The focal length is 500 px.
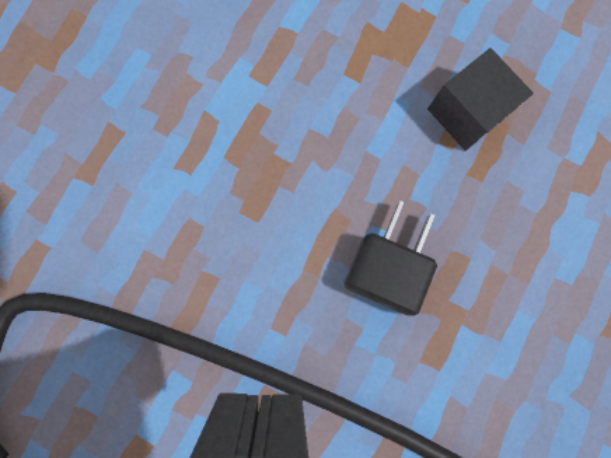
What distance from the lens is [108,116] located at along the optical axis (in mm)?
206

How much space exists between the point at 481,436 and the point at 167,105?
18.1 centimetres

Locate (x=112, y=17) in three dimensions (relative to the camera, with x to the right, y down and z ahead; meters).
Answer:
(-0.083, -0.091, 0.213)

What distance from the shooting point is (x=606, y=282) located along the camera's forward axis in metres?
0.201

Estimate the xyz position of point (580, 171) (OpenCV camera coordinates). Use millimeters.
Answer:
(114, -24, 207)

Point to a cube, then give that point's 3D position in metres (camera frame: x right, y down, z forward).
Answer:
(478, 98), at (0.064, -0.049, 0.185)

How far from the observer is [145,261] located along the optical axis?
7.79 inches

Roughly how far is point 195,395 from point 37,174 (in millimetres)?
110

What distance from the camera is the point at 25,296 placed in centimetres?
18.9

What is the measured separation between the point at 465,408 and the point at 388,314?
4.5 centimetres

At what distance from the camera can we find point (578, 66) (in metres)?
0.214

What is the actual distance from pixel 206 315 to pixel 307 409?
0.173 ft

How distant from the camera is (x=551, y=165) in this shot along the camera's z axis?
0.207 meters

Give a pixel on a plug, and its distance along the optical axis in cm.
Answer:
(393,269), 18.2 cm

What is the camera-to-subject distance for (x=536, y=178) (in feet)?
0.677

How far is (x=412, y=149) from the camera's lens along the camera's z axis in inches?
8.15
